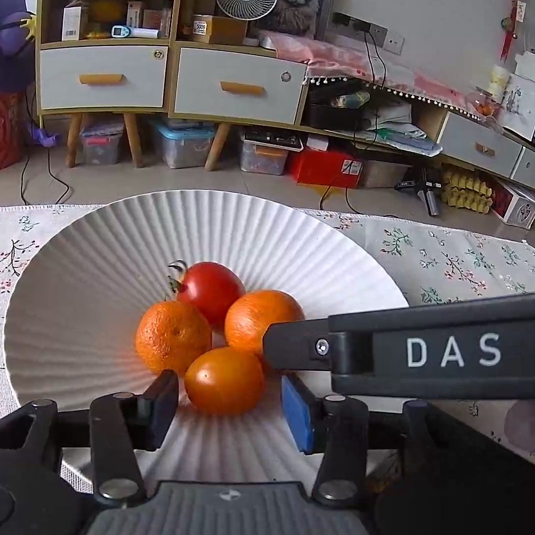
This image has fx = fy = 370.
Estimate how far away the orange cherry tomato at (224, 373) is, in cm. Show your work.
Physical span ≈ 2.9 cm
Endpoints: (224, 347), (224, 414)
Span in pixels = 414 − 347 = 67 px
Distance from the camera = focal length × physical span ÷ span in pixels = 370 × 2.9 ÷ 67 = 16.0 cm
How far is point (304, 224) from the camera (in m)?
0.25
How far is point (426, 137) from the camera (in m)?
1.07
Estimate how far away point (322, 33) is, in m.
1.04
